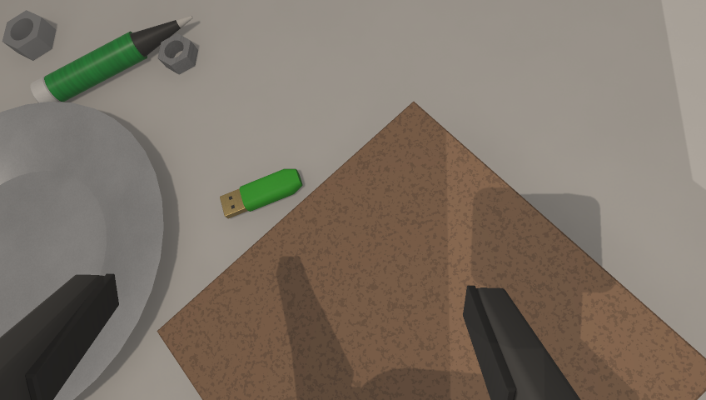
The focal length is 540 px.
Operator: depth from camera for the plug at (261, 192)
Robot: 27.5 cm
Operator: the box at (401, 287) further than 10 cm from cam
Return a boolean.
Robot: True
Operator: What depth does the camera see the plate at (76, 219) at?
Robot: 29.9 cm
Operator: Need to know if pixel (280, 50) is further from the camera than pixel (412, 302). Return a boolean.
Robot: True
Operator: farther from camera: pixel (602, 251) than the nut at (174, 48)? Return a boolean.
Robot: False
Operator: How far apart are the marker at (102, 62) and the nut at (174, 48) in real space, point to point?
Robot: 4.2 cm
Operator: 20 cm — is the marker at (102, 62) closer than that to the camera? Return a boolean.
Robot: False
